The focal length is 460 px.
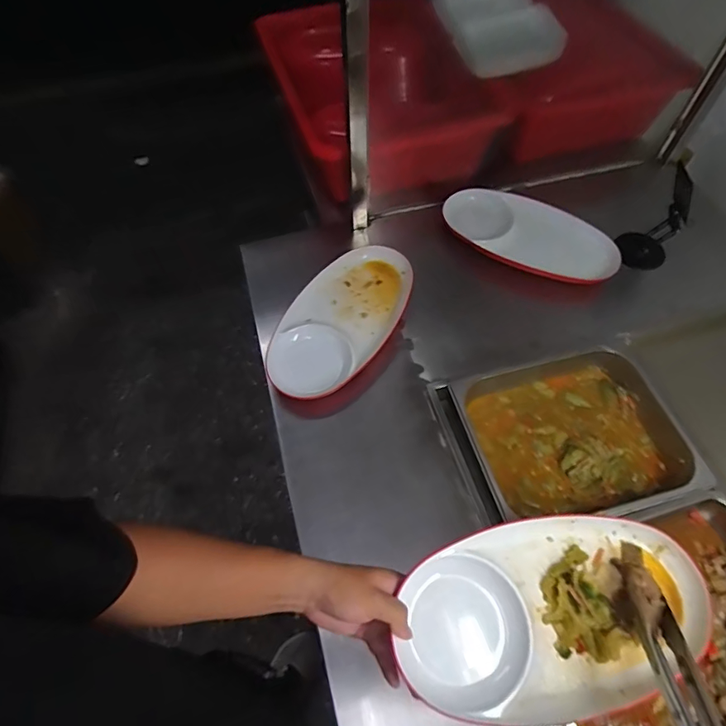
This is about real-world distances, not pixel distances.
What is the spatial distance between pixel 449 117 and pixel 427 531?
0.757 metres

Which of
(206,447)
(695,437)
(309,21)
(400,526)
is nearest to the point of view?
(400,526)

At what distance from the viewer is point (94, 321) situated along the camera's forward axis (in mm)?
1697

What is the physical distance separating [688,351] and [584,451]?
15.84 inches

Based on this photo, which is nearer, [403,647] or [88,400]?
[403,647]

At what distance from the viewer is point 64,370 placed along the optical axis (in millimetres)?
1629

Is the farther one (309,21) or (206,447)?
(206,447)

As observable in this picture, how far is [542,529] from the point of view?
0.518 metres

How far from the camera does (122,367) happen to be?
1693mm

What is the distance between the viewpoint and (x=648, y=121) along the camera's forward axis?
997 mm

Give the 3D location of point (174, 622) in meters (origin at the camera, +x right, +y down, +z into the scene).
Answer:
(-0.176, 0.241, 0.430)

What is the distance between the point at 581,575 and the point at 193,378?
1434 millimetres

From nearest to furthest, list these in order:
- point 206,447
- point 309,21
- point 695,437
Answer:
point 695,437
point 309,21
point 206,447

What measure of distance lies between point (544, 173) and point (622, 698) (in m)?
0.955

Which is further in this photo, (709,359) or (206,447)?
(206,447)

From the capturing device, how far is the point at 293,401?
2.376ft

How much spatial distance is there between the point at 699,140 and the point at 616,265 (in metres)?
0.620

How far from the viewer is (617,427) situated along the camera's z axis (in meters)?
0.755

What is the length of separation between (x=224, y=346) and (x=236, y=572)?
134.6cm

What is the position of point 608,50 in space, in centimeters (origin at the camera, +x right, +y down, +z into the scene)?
(48.4, -61.6, 91.2)

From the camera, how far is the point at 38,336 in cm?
161.8

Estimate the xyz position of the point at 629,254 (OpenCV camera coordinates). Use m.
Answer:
(0.517, -0.211, 0.895)

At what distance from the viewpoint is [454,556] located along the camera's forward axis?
0.492m
